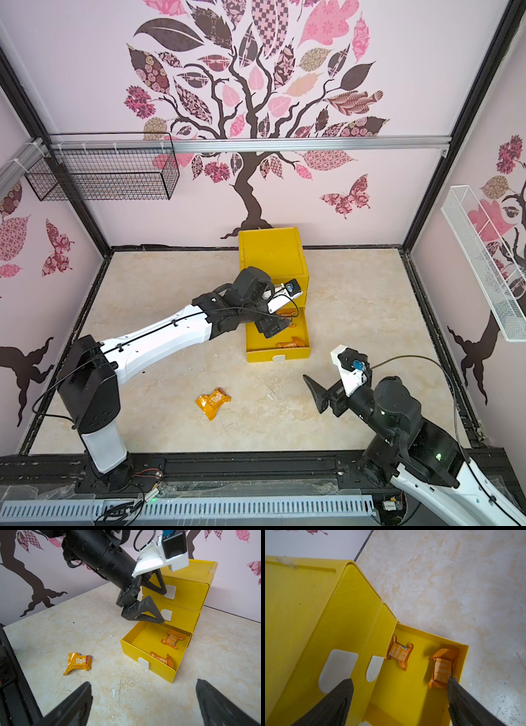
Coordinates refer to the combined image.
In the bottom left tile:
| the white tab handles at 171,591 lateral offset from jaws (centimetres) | 7.2 right |
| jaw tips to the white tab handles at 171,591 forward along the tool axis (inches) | 9.8 |
